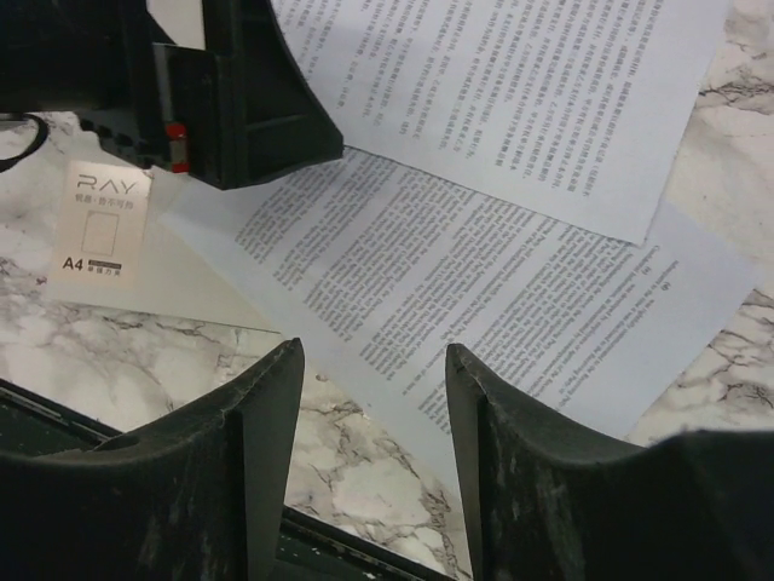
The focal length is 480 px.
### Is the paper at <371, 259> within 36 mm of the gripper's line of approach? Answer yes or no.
No

